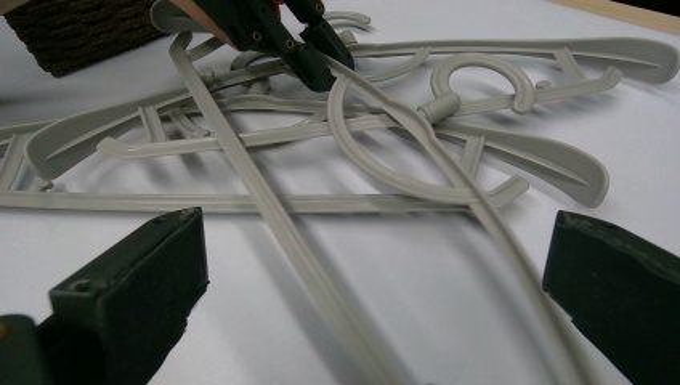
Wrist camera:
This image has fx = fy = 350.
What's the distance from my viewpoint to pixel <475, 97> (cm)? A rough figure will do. About 26 centimeters
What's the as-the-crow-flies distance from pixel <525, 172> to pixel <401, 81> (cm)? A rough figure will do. About 12 centimeters
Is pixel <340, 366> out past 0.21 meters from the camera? No
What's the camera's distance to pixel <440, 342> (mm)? About 150 millimeters
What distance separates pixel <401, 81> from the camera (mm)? About 274 millimeters
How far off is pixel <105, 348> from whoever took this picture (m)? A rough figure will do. About 0.05 meters
